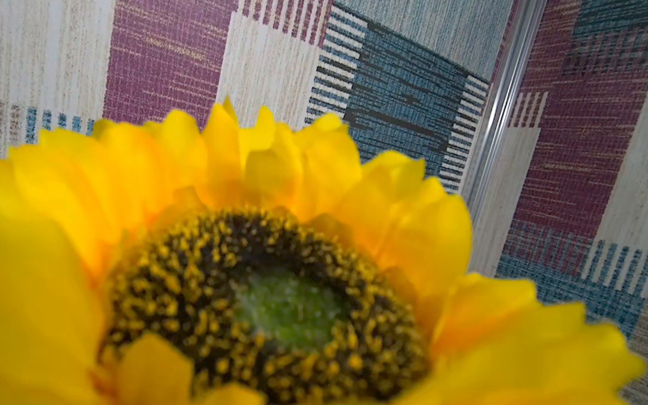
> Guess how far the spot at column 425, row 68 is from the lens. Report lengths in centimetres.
71
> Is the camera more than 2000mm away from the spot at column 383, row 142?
no
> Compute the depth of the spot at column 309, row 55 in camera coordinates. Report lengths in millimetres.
573
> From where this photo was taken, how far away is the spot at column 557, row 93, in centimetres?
76
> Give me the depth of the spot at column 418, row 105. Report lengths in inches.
28
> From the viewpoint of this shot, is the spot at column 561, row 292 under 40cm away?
no
